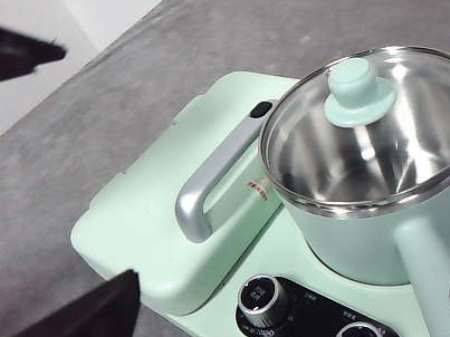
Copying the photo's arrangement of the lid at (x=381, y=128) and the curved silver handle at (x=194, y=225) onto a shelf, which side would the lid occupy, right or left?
right
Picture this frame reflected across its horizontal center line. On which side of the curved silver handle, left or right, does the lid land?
right
